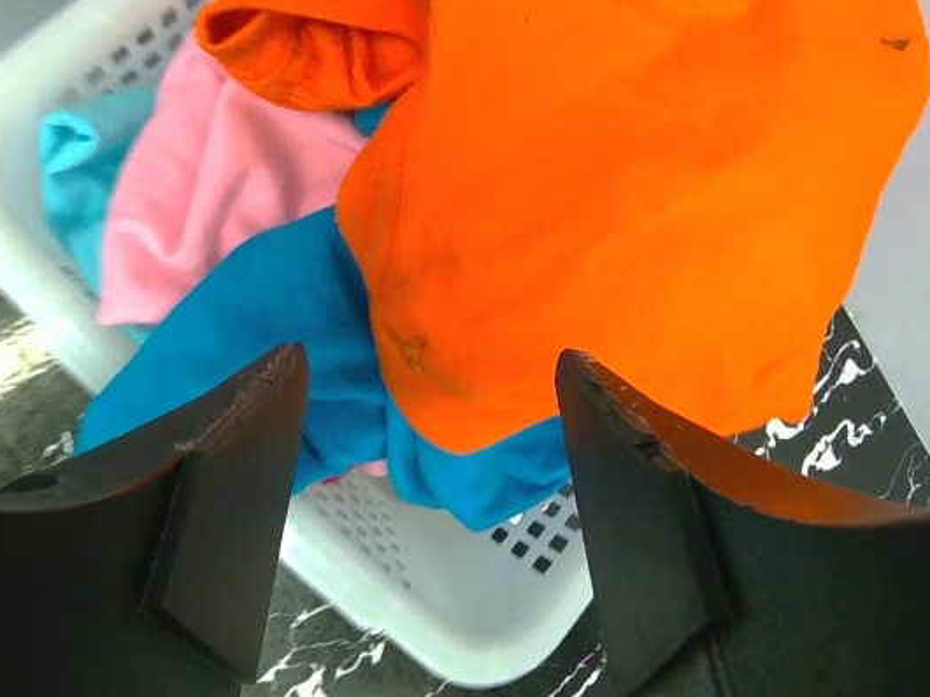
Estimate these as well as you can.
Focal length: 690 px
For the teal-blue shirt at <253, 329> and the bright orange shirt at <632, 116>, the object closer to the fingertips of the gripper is the teal-blue shirt.
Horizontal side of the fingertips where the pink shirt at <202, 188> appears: left
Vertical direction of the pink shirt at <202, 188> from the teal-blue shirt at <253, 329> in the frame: up
